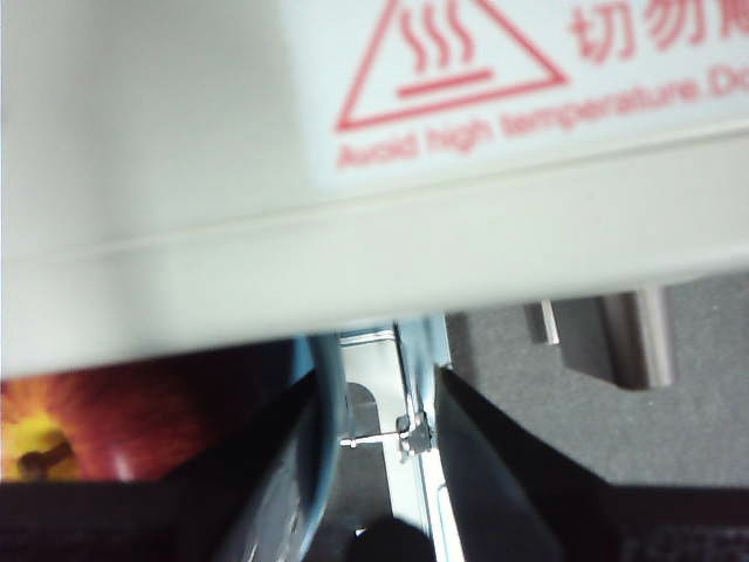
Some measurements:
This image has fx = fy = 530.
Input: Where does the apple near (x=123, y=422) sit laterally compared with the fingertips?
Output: Left 6 cm
